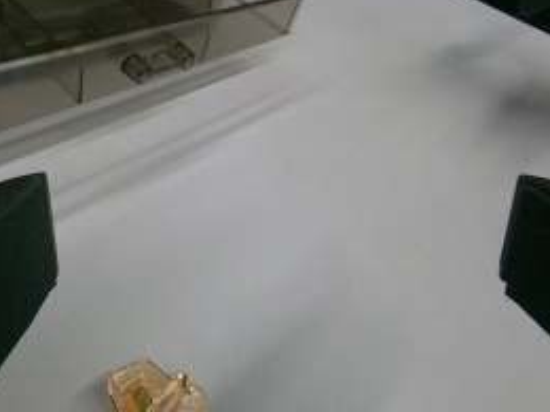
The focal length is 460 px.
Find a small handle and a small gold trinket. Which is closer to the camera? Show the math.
Small handle: pixel (159, 62), depth: about 20.5 cm
Small gold trinket: pixel (157, 391), depth: about 14.3 cm
Compare the depths: 14.3 < 20.5
Closer: small gold trinket
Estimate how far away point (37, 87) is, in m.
0.17
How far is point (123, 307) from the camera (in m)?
0.17
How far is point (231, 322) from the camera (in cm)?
17.9
